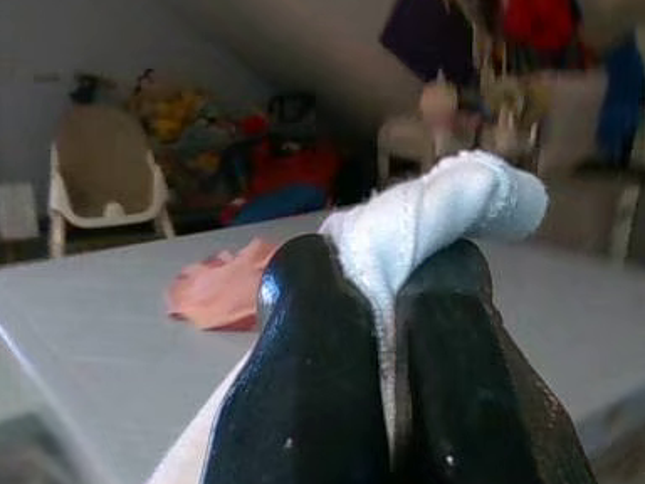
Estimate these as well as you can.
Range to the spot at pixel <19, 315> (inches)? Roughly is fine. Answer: Approximately 33in.
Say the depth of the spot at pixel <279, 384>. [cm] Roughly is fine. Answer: Maybe 7cm.
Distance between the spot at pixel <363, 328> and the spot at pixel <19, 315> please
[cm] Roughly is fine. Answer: 84cm
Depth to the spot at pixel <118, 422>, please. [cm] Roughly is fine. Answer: Close to 55cm.
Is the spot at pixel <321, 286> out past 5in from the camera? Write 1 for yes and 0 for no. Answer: 0
